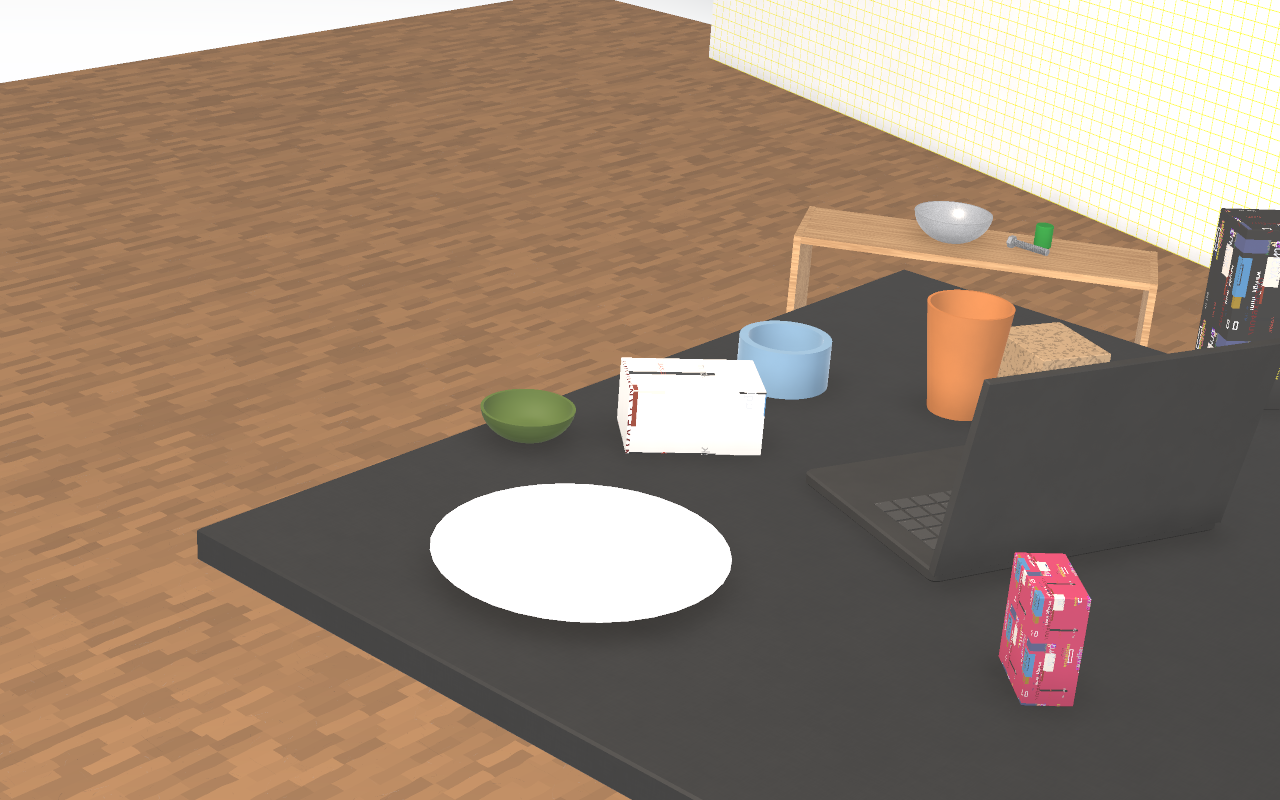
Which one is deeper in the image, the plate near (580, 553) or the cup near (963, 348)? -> The cup, I'd say.
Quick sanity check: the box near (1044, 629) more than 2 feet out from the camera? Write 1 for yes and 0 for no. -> 1
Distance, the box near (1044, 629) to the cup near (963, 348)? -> Close to 1.7 feet.
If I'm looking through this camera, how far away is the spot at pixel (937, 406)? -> It's roughly 6.6 feet from the lens.
